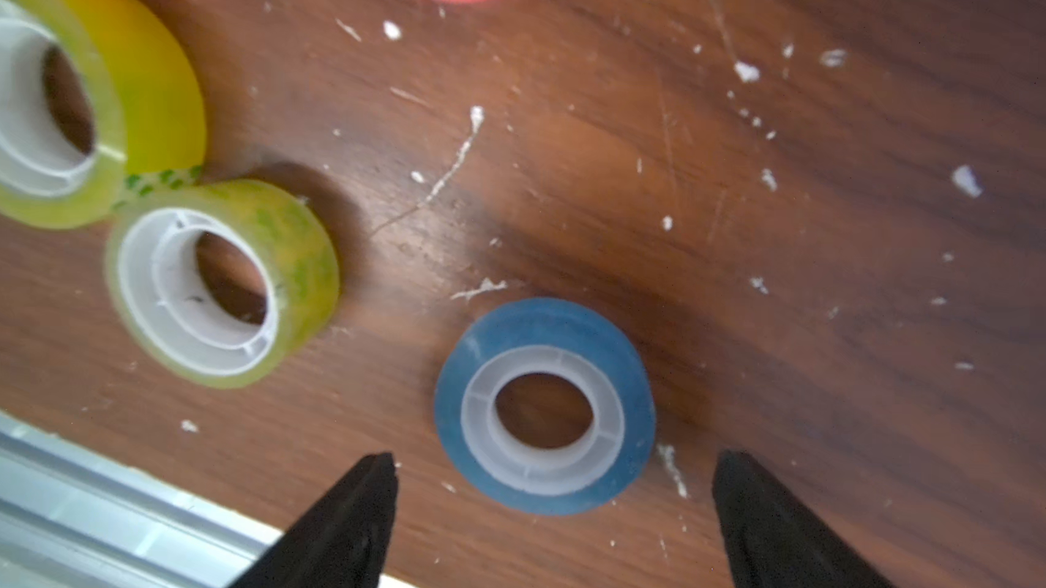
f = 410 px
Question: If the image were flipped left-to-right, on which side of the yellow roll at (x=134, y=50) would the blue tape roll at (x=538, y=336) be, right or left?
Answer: left

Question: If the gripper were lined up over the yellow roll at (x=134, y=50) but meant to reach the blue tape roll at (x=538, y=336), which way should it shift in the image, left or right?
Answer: right

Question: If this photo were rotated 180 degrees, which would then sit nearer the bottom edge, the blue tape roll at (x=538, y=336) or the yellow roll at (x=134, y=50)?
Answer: the yellow roll

